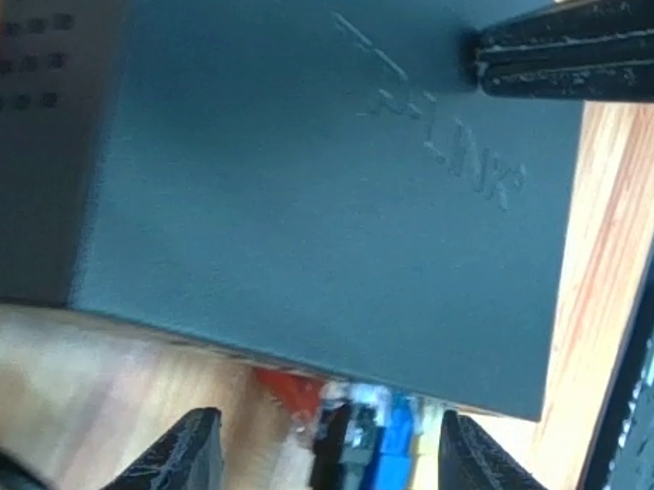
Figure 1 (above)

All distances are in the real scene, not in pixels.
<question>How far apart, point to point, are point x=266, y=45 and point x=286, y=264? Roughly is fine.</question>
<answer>0.03 m</answer>
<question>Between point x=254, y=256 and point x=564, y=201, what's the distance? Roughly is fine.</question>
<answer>0.12 m</answer>
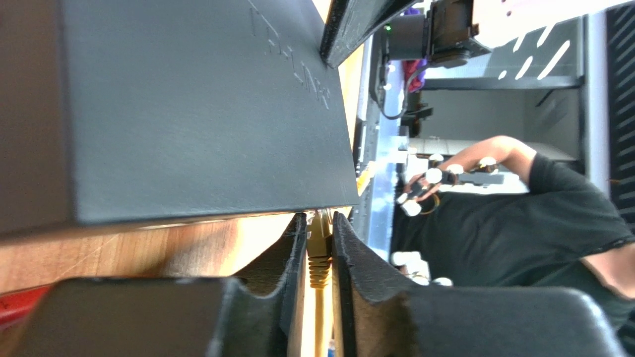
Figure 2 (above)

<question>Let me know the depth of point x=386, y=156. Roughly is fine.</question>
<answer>0.68 m</answer>
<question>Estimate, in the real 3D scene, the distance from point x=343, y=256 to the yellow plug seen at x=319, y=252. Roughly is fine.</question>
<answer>0.04 m</answer>
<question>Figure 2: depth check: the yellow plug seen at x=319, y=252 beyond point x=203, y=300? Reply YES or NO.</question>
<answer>YES</answer>
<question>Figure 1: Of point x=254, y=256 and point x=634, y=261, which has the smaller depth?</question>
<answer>point x=254, y=256</answer>
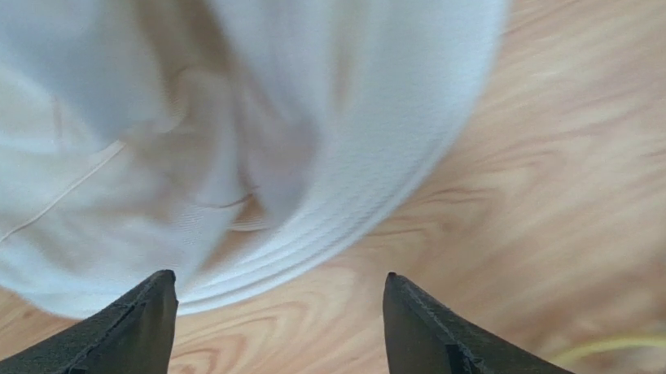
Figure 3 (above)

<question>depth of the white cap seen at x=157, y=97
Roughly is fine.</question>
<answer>0.15 m</answer>
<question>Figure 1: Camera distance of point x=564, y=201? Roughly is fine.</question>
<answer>0.23 m</answer>
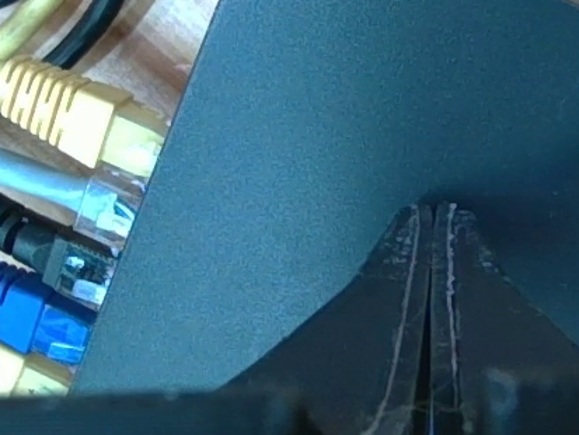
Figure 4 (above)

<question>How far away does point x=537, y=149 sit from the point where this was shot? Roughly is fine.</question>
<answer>0.14 m</answer>
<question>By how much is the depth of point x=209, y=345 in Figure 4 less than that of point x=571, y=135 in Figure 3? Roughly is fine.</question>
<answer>0.07 m</answer>
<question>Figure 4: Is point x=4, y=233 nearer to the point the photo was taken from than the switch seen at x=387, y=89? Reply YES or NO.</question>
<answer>NO</answer>
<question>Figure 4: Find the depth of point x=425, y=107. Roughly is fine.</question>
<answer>0.14 m</answer>
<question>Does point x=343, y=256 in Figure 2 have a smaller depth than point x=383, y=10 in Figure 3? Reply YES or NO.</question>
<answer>YES</answer>
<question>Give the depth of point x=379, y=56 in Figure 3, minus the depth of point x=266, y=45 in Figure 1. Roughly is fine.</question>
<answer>0.08 m</answer>
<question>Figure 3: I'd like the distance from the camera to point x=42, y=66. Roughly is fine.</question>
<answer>0.14 m</answer>
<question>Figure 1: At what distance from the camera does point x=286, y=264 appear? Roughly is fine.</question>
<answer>0.14 m</answer>
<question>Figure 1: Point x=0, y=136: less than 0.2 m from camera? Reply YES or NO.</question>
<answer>YES</answer>
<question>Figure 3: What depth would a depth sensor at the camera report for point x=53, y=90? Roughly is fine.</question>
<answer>0.15 m</answer>
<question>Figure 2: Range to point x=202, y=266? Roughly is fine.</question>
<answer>0.13 m</answer>
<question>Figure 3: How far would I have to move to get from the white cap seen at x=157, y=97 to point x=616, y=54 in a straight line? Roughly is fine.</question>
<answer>0.18 m</answer>
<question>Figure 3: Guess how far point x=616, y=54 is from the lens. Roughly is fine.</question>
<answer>0.23 m</answer>
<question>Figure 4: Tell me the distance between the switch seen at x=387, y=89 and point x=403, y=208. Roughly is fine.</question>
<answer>0.02 m</answer>
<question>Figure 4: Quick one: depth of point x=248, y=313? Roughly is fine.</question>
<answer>0.16 m</answer>
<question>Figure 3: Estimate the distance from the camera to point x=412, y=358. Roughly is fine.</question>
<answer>0.12 m</answer>
